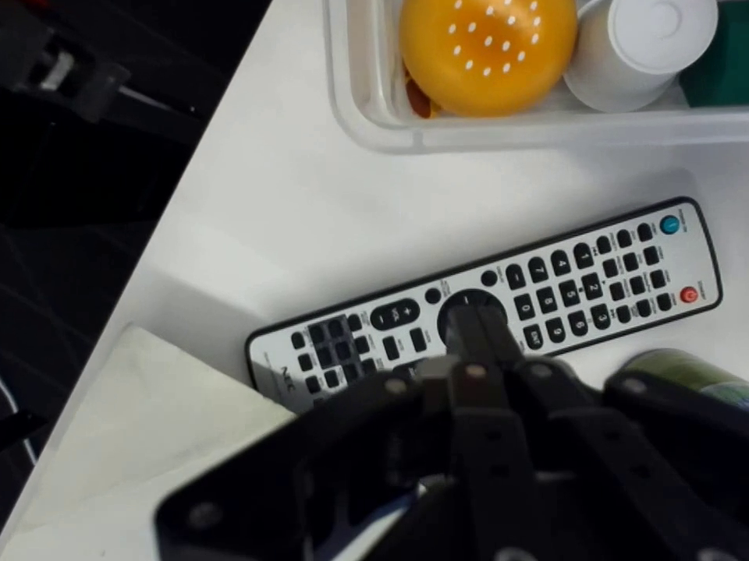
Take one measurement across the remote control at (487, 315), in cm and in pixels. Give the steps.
Real size ≈ 21.2 cm
Edge pixels: (256, 386), (713, 247)
Size in the image = √((713 − 256)² + (386 − 247)²) = 478 px
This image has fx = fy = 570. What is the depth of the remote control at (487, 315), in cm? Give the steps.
Depth = focal length × real size / size in the image = 570 × 21.2 / 478 = 25.3 cm
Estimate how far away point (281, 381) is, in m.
0.257
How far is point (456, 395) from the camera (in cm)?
11.7
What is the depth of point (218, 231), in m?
0.267
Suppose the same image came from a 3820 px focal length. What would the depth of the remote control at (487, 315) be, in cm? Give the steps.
Depth = focal length × real size / size in the image = 3820 × 21.2 / 478 = 169.4 cm
